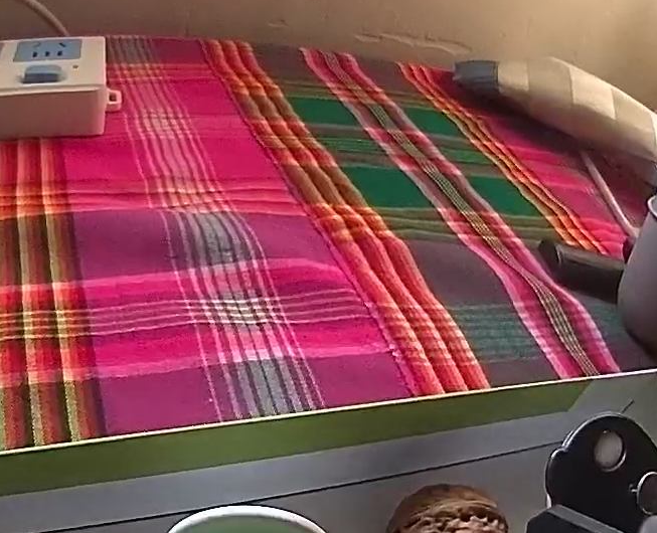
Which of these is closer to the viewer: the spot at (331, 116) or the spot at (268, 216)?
spot at (268, 216)
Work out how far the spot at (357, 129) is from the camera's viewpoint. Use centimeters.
34.0
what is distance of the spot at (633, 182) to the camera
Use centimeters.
41.8
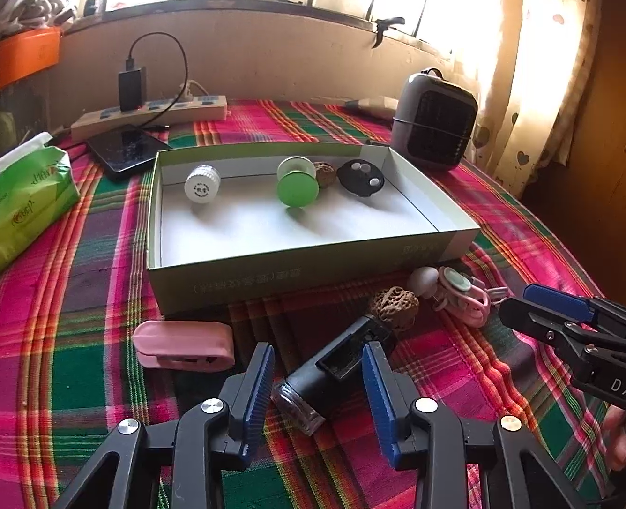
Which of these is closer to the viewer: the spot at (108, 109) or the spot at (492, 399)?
spot at (492, 399)
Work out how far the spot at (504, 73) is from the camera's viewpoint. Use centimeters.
39.0
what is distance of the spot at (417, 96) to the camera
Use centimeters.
30.6
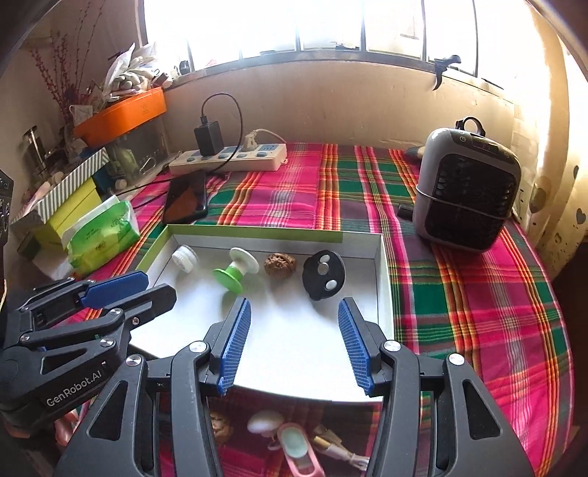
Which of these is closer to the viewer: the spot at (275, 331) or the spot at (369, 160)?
spot at (275, 331)
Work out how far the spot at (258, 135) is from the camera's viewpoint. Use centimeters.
44.8
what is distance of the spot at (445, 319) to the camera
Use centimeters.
16.5
